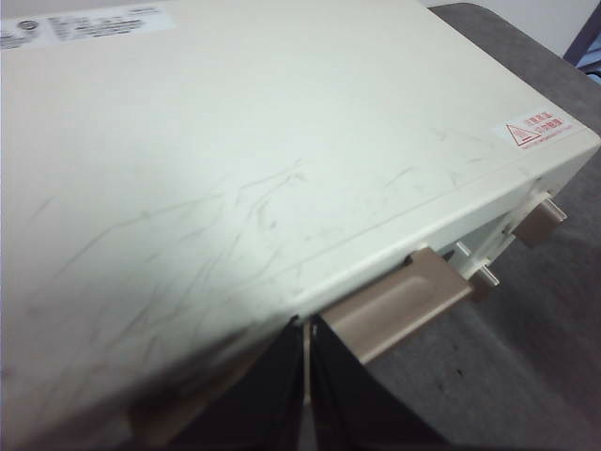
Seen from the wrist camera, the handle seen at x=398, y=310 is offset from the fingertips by four centimetres right.
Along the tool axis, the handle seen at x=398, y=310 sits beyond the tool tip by three centimetres.
